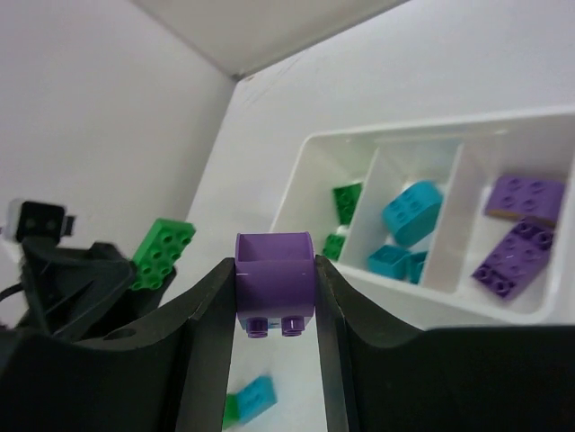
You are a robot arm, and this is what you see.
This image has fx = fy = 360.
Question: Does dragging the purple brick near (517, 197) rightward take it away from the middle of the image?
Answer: Yes

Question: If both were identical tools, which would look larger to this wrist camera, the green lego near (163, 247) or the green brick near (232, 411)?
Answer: The green lego

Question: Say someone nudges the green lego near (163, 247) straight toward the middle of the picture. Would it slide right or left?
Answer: Right

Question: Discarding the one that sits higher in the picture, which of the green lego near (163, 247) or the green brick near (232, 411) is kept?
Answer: The green brick

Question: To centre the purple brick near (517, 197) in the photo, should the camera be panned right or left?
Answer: Right

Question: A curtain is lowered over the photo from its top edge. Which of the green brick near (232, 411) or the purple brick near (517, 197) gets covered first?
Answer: The purple brick

